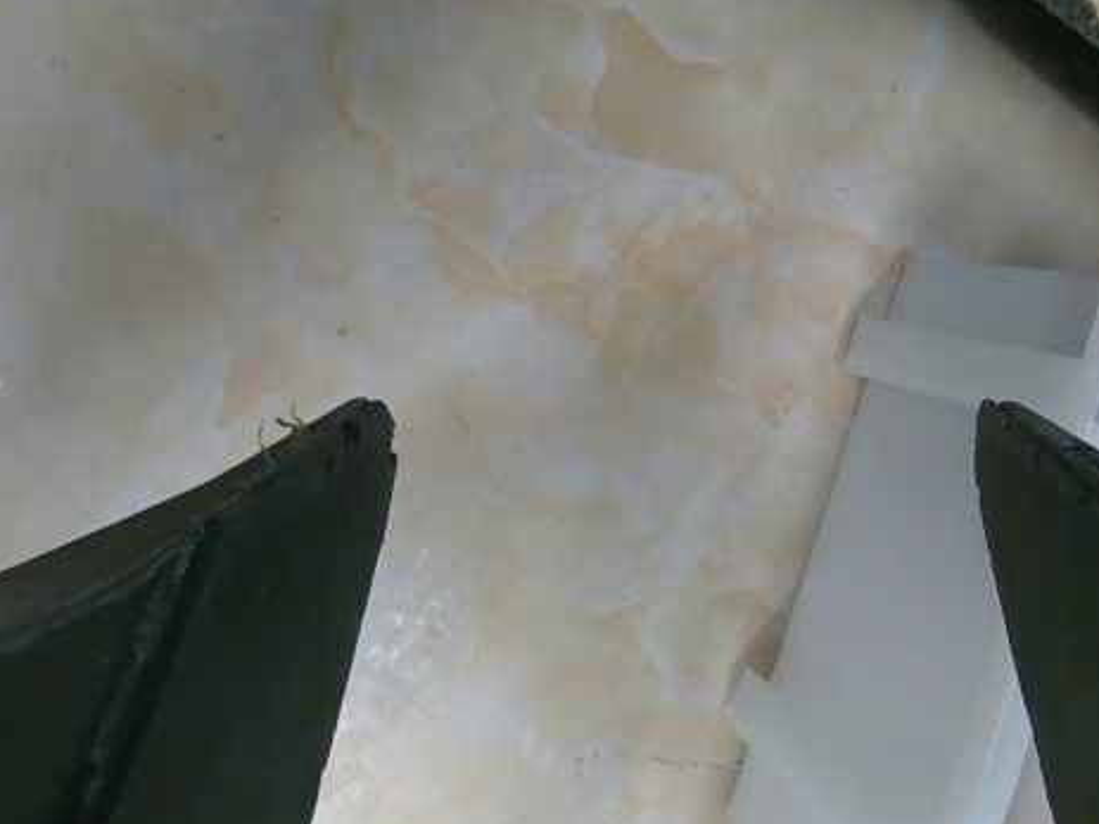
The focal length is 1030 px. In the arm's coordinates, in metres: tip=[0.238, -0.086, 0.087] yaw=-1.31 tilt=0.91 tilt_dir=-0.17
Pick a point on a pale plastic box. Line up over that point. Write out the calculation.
Pale plastic box: pixel (886, 727)
Spot straight below the gripper: (509, 351)
Gap right in the picture ≈ 0.062 m
Gap up in the picture ≈ -0.074 m
Picture right, in the arm's axes = (cos(yaw), sin(yaw)) = (cos(-1.31), sin(-1.31)) = (0.258, -0.966)
Picture up, in the arm's axes = (-sin(yaw), cos(yaw)) = (0.966, 0.258)
Move = gap right × picture right + gap up × picture up = 0.062 × (0.258, -0.966) + (-0.074) × (0.966, 0.258) = (-0.055, -0.079) m
Goal = tip + move = (0.238, -0.086) + (-0.055, -0.079) = (0.183, -0.165) m
Distance to move = √((-0.055)² + (-0.079)²) = 0.096 m
Lined up before the move (within 0.02 m)? 0.096 ≥ 0.02, so no
